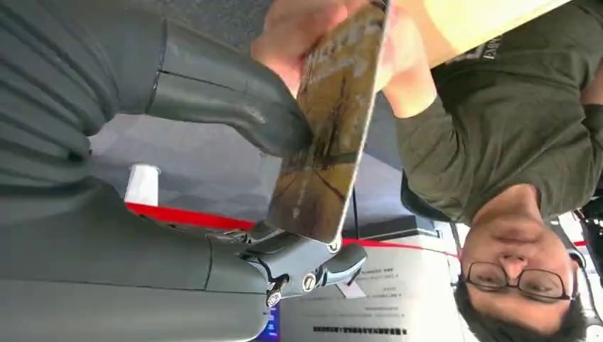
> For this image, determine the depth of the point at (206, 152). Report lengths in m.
Somewhere near 2.294 metres.
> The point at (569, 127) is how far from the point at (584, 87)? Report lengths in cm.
About 13.9 centimetres.
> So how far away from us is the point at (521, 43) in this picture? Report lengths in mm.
Maybe 639 millimetres.
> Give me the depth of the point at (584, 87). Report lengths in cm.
70.2 centimetres.
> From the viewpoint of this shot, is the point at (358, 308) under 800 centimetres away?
Yes
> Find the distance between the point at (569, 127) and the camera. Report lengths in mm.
Roughly 647 millimetres.
